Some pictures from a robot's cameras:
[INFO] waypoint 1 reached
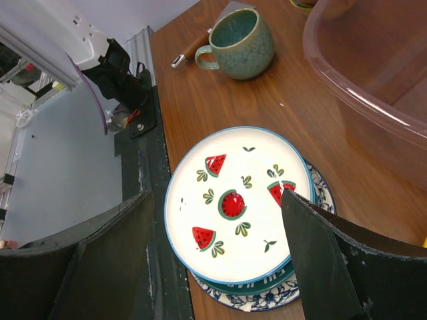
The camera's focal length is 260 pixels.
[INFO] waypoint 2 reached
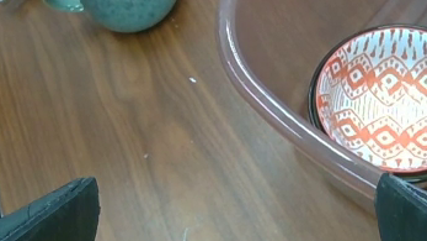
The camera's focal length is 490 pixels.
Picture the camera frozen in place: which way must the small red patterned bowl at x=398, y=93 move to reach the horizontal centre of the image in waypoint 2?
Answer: Left
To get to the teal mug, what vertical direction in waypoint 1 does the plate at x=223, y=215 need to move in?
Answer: Up
